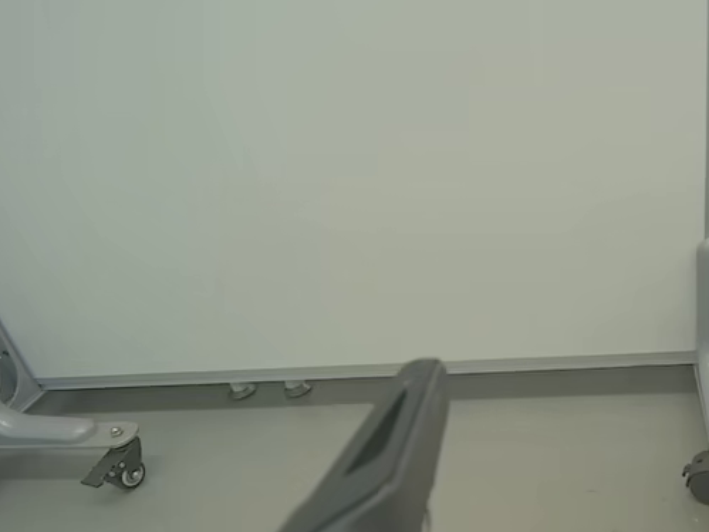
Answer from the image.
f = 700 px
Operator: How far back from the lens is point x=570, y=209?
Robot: 0.772 metres
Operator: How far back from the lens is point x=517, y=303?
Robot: 0.848 metres
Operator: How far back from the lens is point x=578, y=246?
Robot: 0.789 metres
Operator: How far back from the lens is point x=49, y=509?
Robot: 0.994 metres
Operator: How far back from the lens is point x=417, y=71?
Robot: 0.760 metres
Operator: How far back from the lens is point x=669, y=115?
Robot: 0.690 metres
